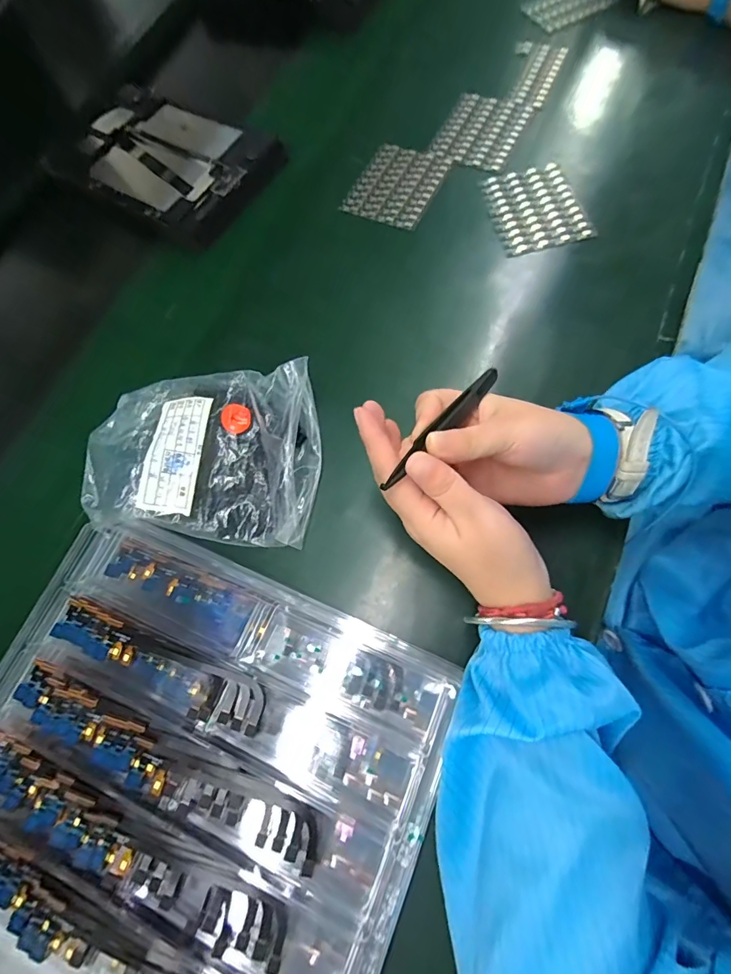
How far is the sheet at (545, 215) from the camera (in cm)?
40.8
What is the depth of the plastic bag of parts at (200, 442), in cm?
33.0
